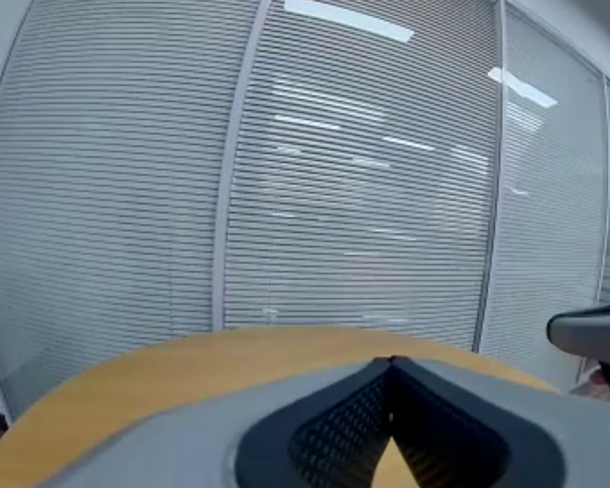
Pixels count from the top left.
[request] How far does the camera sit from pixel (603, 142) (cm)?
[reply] Looks like 98.8 cm.
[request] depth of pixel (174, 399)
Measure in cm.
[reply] I'd say 48.2 cm.
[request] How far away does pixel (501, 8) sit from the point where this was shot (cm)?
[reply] It's about 84.9 cm away.
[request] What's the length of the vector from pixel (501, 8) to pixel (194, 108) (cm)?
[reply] Roughly 152.8 cm in a straight line.
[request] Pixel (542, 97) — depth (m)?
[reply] 0.931 m from the camera.
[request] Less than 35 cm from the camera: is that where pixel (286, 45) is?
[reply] No.
